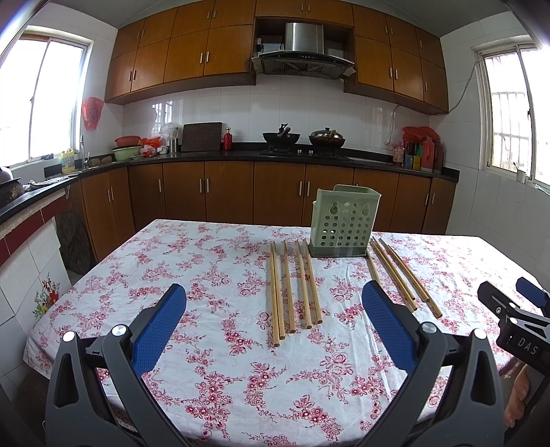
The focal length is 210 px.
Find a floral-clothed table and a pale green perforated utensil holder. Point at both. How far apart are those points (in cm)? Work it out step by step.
Floral-clothed table: at (213, 371), depth: about 17.8 cm
Pale green perforated utensil holder: at (344, 224), depth: about 40.3 cm
Offset in the image plane: about 25.6 cm
Depth offset = 40.3 - 17.8 = 22.5 cm
Distance = sqrt(offset in the image plane^2 + depth offset^2) = sqrt(25.6^2 + 22.5^2) = 34.1 cm
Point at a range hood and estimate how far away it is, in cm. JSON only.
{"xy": [303, 52], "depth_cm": 123.4}
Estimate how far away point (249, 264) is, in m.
0.39
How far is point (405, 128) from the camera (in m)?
1.79
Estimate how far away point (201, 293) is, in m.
0.30
